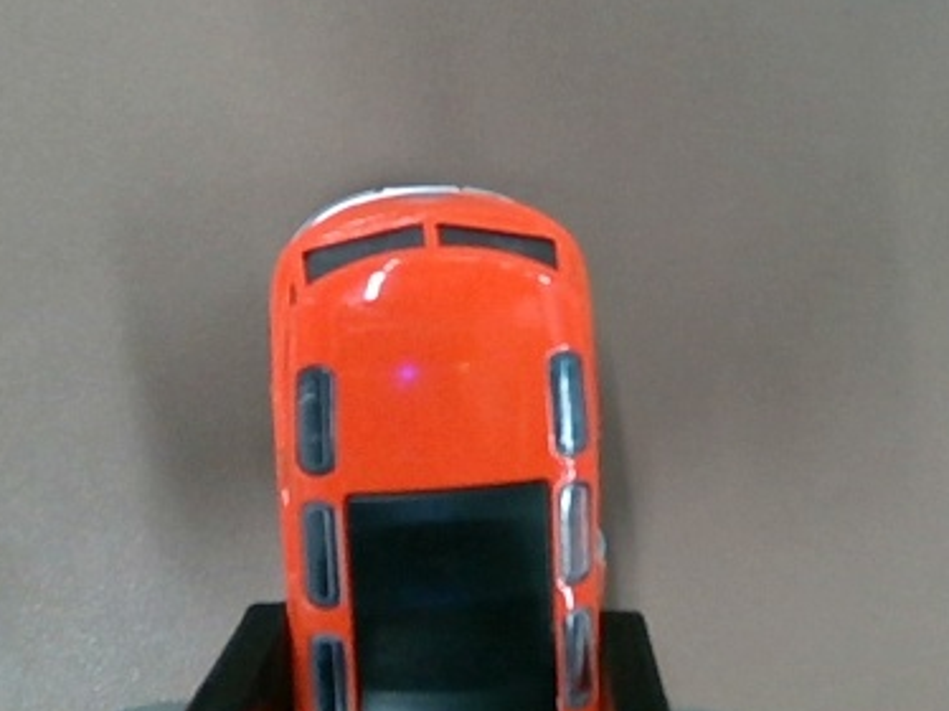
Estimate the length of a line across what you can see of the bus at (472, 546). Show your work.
Real size ≈ 4.8 cm
Opposite edges: (286, 554), (603, 541)
Apparent size = √((603 - 286)² + (554 - 541)²) = 317 px
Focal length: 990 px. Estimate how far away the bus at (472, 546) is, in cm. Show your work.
Depth = focal length · real size / apparent size = 990 · 4.8 / 317 = 15.0 cm
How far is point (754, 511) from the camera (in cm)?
19.5
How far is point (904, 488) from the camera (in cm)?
20.0
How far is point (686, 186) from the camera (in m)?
0.19
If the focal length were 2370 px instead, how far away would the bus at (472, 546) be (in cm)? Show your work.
Depth = focal length · real size / apparent size = 2370 · 4.8 / 317 = 35.9 cm
